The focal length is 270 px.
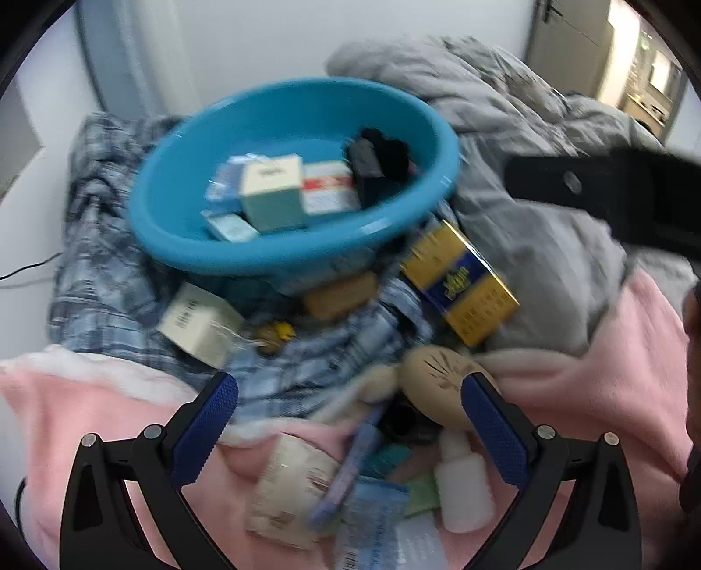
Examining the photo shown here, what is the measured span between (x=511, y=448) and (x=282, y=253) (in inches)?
5.67

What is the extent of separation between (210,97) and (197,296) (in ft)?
4.465

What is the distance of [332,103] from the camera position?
0.318 meters

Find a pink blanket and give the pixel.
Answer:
(605,395)

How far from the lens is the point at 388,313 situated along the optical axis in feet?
0.666

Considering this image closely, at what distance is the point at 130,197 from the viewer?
186mm

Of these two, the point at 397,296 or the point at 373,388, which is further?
the point at 397,296

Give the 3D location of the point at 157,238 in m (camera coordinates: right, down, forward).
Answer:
(-0.142, -0.042, 0.159)

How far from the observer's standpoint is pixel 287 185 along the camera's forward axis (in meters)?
0.233

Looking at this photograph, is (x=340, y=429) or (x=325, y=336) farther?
(x=325, y=336)

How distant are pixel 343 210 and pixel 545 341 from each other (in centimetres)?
22.0

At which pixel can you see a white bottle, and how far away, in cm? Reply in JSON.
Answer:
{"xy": [465, 487], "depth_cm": 14.3}

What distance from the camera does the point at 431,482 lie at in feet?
0.539

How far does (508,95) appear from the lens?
32.1 cm

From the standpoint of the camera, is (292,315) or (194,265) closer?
(194,265)

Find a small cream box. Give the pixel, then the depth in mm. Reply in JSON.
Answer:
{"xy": [202, 325], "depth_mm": 182}

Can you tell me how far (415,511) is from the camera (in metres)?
0.149

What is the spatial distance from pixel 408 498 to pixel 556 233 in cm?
23.0

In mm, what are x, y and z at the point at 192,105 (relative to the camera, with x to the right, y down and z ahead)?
(-591, -714, 687)

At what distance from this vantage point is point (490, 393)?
0.288ft
